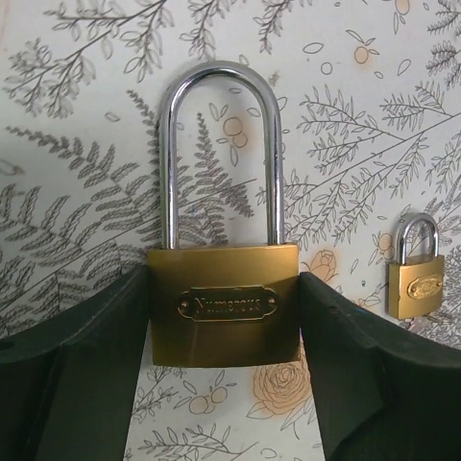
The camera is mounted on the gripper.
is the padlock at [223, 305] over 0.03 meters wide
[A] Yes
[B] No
A

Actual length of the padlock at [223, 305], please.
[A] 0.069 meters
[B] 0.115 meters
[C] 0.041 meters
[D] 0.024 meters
B

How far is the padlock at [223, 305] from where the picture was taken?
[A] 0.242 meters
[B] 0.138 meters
B

